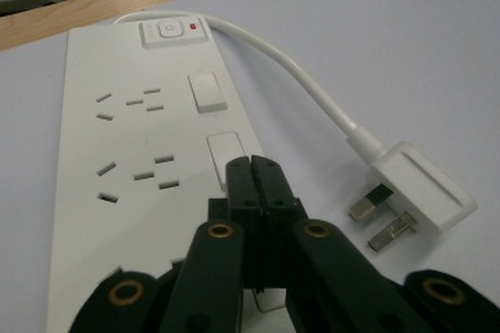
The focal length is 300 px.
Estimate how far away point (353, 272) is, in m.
0.057
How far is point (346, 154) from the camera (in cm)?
16.0
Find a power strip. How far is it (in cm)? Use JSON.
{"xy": [157, 128], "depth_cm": 13.4}
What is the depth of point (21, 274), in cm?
11.9
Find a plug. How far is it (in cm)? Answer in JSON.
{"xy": [431, 203], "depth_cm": 10.8}
